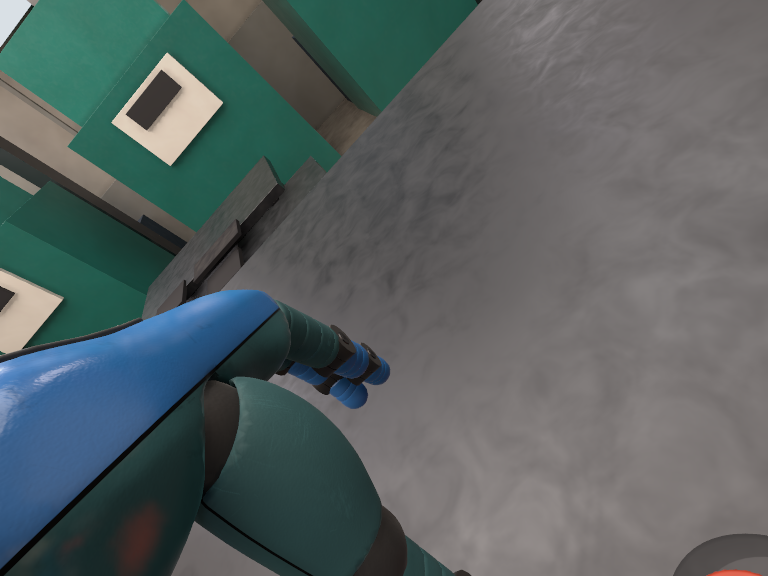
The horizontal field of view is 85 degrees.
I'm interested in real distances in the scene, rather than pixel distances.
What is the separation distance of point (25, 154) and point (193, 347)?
4.434 meters

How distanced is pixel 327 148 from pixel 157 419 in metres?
3.335

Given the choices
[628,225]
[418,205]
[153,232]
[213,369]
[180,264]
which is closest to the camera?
[213,369]

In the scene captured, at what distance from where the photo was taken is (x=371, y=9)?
280.8 centimetres

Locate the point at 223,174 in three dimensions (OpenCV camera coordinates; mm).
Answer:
(-1153, -816, 3034)

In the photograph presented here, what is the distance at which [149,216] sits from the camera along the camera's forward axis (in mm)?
4306

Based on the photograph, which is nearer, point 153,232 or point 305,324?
point 305,324

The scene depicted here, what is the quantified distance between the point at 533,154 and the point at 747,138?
0.806 ft

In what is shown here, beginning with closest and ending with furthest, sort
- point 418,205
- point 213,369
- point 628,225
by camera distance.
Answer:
point 213,369 → point 628,225 → point 418,205

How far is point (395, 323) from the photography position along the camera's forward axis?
2.005 feet

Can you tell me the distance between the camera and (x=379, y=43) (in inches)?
115.12

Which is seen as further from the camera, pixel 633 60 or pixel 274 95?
pixel 274 95

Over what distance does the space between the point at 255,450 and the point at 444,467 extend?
403 millimetres

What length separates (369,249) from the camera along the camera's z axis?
0.769 metres

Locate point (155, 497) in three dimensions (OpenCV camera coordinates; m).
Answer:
(-0.032, 0.029, 0.059)

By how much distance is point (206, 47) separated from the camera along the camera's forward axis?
2644mm

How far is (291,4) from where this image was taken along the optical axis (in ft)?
8.679

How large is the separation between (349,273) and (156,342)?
2.275 feet

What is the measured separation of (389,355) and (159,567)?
0.527 meters

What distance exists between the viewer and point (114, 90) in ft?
8.498

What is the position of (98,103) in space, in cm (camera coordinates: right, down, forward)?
(-180.9, -116.9, 267.4)

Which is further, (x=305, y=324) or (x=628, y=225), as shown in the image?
(x=628, y=225)

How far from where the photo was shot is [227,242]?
193.5 centimetres
